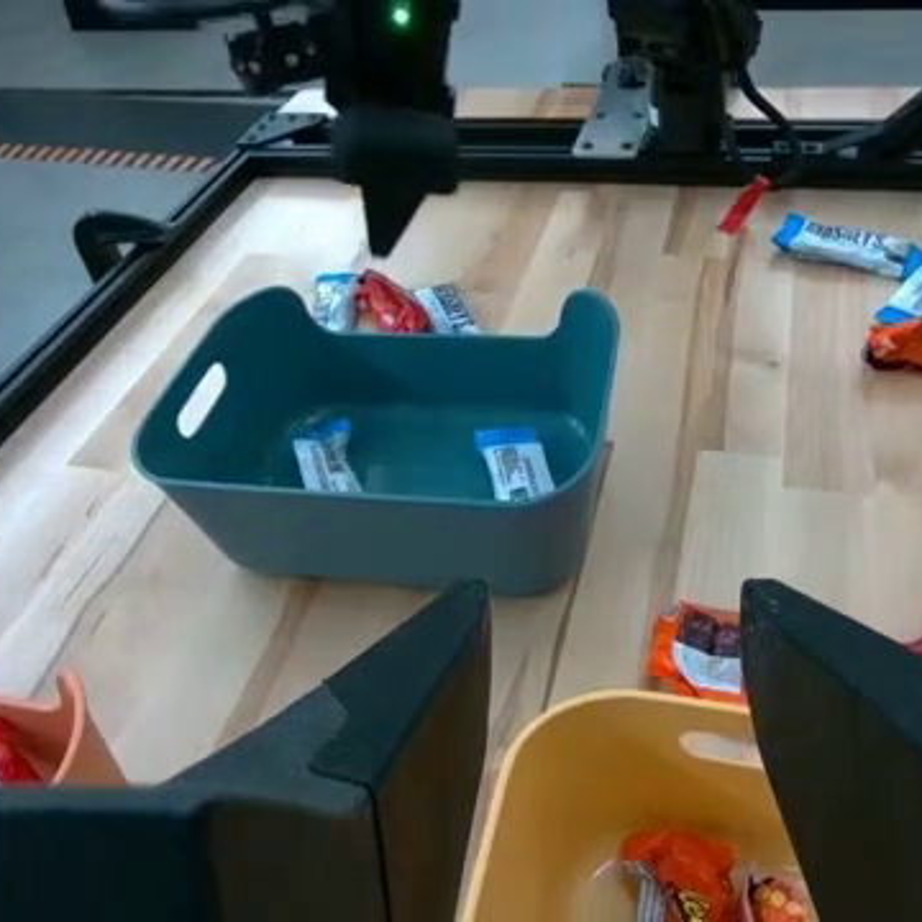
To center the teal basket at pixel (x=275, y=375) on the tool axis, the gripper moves 15.4 cm left and 4.9 cm down.
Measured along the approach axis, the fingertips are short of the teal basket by 33.5 cm.
